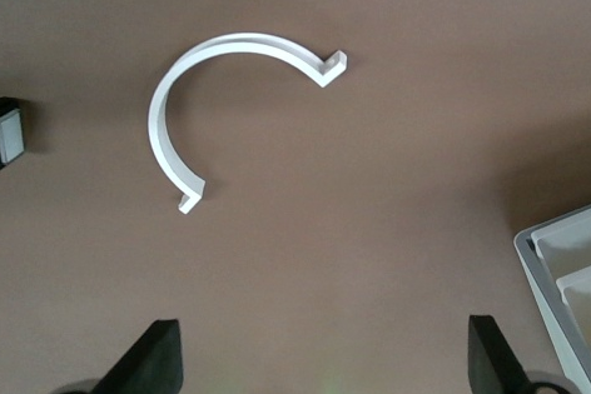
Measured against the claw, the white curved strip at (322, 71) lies left.
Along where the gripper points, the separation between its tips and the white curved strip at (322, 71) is 22.0 centimeters.
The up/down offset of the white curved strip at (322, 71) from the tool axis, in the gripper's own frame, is 9.8 centimeters up.
